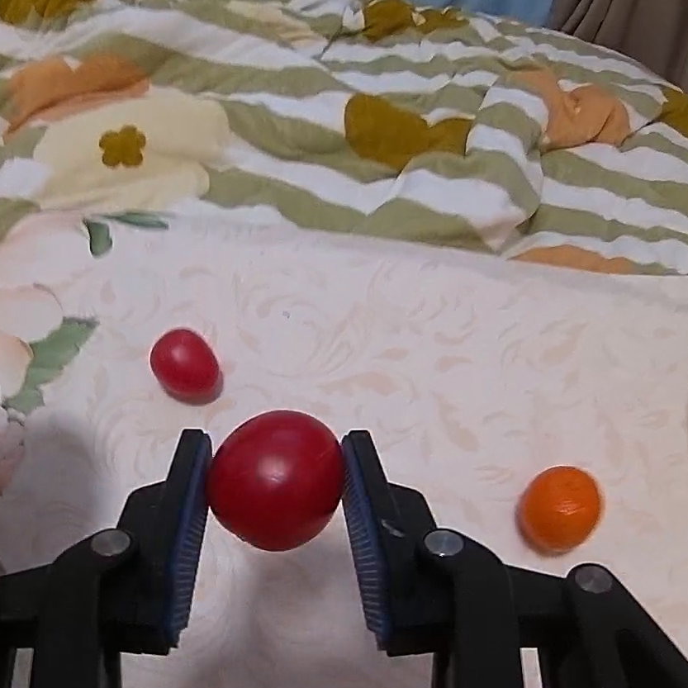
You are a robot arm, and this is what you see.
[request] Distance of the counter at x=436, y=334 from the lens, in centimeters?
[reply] roughly 25.9 centimeters
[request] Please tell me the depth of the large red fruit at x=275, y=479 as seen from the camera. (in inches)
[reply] roughly 4.0 inches
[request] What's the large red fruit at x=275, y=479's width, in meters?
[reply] roughly 0.029 meters
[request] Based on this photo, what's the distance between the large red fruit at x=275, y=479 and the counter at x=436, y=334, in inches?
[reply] roughly 7.1 inches
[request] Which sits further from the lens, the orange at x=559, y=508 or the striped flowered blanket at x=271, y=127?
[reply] the striped flowered blanket
